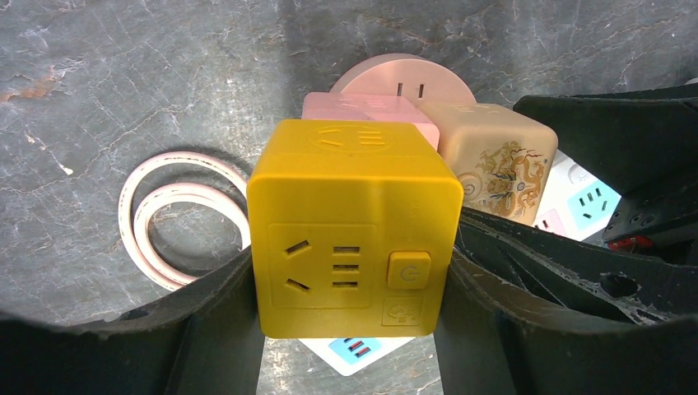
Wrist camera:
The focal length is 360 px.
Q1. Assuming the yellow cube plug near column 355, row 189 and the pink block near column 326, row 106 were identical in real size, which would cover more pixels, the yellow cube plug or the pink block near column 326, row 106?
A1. the yellow cube plug

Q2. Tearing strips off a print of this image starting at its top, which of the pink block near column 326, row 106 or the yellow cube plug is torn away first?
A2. the pink block

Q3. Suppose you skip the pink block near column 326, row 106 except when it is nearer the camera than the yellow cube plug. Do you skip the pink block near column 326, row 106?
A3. yes

